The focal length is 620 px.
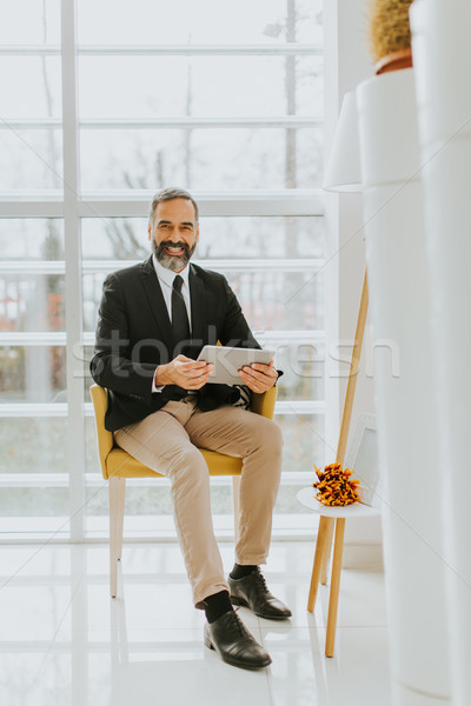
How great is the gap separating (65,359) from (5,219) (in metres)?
0.67

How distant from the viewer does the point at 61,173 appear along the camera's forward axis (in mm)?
2697

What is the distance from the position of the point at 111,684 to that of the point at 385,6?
66.2 inches

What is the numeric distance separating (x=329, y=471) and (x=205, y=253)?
4.39 ft

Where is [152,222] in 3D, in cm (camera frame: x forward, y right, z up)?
(236, -32, 50)

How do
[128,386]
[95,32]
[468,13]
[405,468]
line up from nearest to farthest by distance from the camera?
[468,13] < [405,468] < [128,386] < [95,32]

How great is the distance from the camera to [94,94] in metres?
2.73

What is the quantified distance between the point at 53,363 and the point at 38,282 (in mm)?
364

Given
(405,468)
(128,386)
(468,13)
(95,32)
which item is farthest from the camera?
(95,32)

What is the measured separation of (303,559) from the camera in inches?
99.6

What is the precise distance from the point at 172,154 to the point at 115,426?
4.38 ft

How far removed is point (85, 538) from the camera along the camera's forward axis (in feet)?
9.12

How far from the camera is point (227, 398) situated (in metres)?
2.29

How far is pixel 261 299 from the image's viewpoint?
2.84 m

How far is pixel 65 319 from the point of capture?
2.74m

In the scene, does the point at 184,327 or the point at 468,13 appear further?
the point at 184,327

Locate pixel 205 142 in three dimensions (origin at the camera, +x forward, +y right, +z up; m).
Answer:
(2.77, -0.13, 0.94)

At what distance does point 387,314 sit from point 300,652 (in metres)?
1.65

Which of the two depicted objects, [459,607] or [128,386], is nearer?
[459,607]

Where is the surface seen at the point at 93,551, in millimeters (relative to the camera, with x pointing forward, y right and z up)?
(2658, -609, -852)

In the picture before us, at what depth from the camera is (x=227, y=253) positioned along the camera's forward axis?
2.82 meters

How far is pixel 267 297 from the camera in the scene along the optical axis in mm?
2840

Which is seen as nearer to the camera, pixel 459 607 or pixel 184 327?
pixel 459 607
